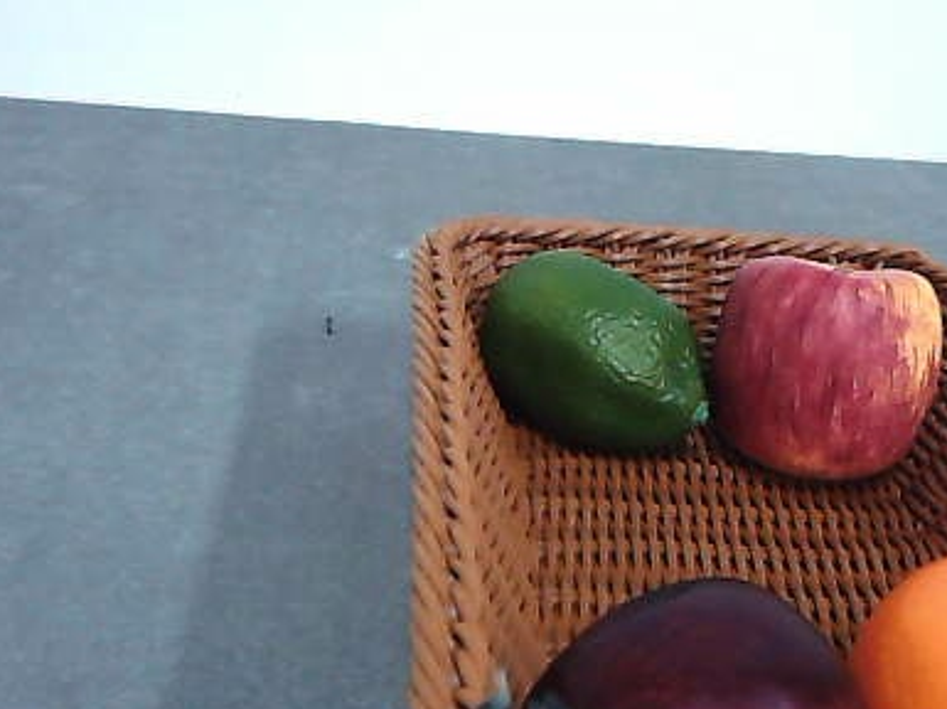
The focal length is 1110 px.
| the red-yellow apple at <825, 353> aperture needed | 6.8 cm. |
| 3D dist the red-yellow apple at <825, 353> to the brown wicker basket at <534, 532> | 10.3 cm. |
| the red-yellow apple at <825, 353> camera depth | 33.5 cm. |
